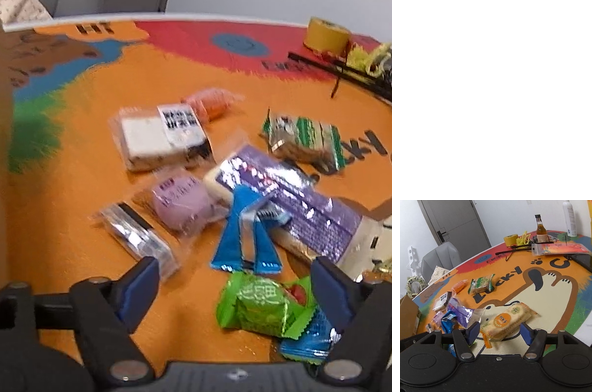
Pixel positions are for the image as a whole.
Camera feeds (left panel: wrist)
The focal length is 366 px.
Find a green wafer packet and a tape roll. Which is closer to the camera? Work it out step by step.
Green wafer packet: pixel (304, 135), depth ~ 33.2 cm
Tape roll: pixel (326, 33), depth ~ 58.7 cm
Depths: 33.2 < 58.7
Closer: green wafer packet
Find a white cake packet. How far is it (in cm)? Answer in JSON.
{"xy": [162, 137], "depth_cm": 27.0}
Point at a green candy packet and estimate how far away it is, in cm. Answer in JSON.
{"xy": [264, 303], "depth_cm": 18.3}
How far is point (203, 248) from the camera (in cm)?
23.3
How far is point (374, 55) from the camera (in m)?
0.547
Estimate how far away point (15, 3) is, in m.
0.754
